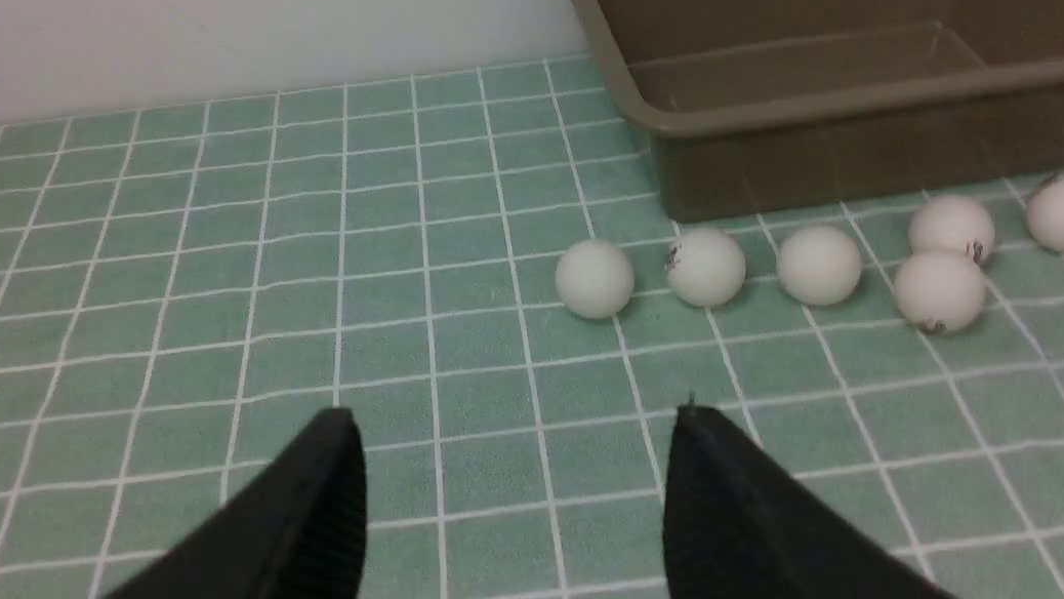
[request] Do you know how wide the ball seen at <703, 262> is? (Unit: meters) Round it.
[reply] 0.04 m
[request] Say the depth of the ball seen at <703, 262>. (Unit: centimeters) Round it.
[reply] 45 cm
